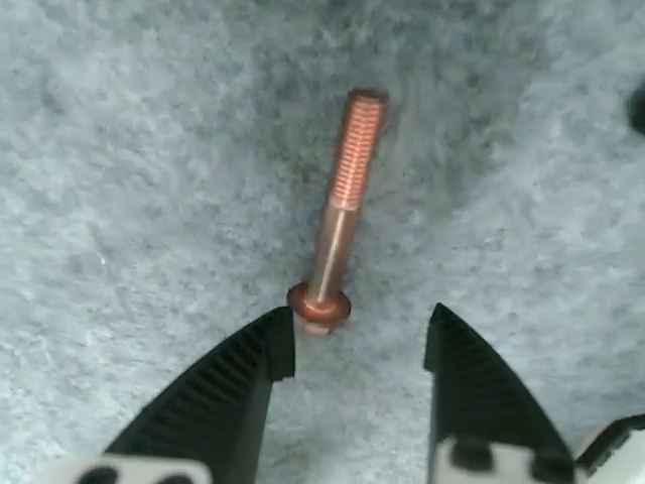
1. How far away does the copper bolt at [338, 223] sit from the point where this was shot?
About 0.127 m.
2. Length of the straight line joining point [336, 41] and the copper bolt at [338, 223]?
About 0.046 m.
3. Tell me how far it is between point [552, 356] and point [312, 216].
About 0.108 m.
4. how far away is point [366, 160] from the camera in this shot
About 0.119 m.
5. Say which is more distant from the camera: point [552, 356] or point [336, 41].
Point [552, 356].
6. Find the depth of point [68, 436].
About 0.210 m.
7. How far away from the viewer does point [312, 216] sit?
About 0.137 m.
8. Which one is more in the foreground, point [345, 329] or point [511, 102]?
Point [511, 102].
